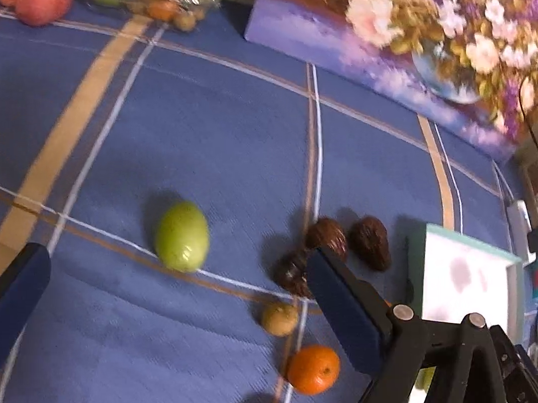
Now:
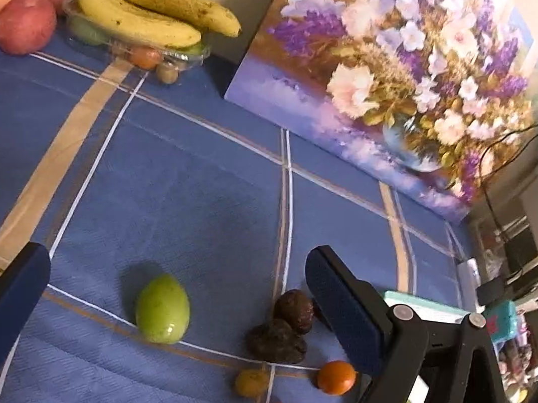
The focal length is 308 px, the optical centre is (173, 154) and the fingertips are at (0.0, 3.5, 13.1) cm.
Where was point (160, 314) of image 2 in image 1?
[175, 238]
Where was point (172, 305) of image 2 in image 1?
[187, 229]
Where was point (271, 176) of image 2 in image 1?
[297, 108]
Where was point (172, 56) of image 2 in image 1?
[183, 2]
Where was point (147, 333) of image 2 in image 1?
[165, 260]
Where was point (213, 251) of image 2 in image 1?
[238, 180]
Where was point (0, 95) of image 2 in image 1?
[24, 62]
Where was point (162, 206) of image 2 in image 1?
[184, 139]
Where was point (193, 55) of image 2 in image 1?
out of view
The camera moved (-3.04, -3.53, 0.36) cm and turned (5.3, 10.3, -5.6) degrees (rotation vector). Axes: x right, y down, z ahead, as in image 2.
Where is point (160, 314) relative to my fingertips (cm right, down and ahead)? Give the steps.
Same point in image 1: (175, 238)
Lens distortion: large, but it mostly cancels out here
Without the rotation = (175, 238) rotated by (-5.3, -10.3, 5.6) degrees = (108, 268)
Shift in x = 108 - 160 = -52 px
Pixels from centre = 108 - 173 = -65 px
Depth = (focal length · move right - pixels from centre · move ahead) / shift = (308 · (-3.04) - (-65) · 0.36) / (-52) = (-936.32 - (-23.4)) / (-52) = -912.92 / (-52) = 17.6 cm
Right of the camera ≈ -0.9 cm
Down from the camera ≈ 10.2 cm
From the fingertips = (right, down, depth) - fingertips = (-0.9, 10.2, 17.6) - (0.0, 3.5, 13.1) = (-0.9, 6.7, 4.5) cm
Between the fingers? no
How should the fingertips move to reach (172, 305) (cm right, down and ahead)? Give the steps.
Same point in image 1: (187, 229)
Lens distortion: large, but it mostly cancels out here
Without the rotation = (187, 229) rotated by (-5.3, -10.3, 5.6) degrees = (122, 259)
Shift in x = 122 - 172 = -50 px
Pixels from centre = 122 - 173 = -51 px
Depth = (focal length · move right - pixels from centre · move ahead) / shift = (308 · (-3.04) - (-51) · 0.36) / (-50) = (-936.32 - (-18.36)) / (-50) = -917.96 / (-50) = 18.4 cm
Right of the camera ≈ -0.1 cm
Down from the camera ≈ 9.9 cm
From the fingertips = (right, down, depth) - fingertips = (-0.1, 9.9, 18.4) - (0.0, 3.5, 13.1) = (-0.1, 6.4, 5.3) cm
Between the fingers? no
